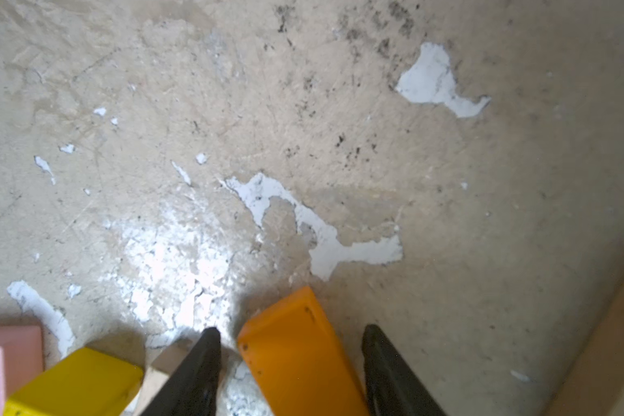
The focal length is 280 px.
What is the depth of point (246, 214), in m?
0.105
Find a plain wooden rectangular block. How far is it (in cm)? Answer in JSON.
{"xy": [604, 391], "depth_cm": 8.1}
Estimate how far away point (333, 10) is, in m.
0.102
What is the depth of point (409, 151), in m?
0.099
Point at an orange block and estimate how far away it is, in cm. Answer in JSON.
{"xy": [291, 348], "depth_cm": 8.3}
